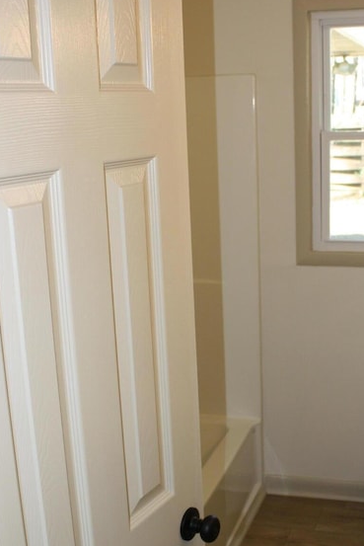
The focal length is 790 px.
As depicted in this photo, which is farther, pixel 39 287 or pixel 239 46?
pixel 239 46

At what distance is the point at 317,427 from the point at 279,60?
1643mm

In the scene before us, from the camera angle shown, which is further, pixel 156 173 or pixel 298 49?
pixel 298 49

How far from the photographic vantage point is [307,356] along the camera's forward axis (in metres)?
3.56

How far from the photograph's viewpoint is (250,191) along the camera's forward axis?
352cm

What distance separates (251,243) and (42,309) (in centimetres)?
239

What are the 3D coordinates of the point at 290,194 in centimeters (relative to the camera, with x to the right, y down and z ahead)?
(48, -35, 347)

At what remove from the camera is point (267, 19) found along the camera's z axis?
133 inches

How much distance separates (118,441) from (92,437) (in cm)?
9

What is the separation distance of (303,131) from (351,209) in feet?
1.36

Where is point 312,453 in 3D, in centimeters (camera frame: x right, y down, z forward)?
(62, 85, 365)

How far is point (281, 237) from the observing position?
11.5 ft

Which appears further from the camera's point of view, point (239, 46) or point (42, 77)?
point (239, 46)

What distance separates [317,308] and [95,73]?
7.72 ft

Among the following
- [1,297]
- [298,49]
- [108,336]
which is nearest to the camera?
[1,297]

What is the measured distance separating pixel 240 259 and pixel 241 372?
539 millimetres

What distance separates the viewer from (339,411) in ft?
11.7

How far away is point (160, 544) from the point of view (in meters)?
1.59

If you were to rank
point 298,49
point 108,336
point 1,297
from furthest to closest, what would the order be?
1. point 298,49
2. point 108,336
3. point 1,297

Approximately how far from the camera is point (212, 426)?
3.49 meters

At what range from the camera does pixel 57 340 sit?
4.17 ft

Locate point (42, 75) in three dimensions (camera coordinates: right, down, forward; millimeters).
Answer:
(-207, -293, 1220)

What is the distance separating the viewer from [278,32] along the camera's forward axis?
337 cm
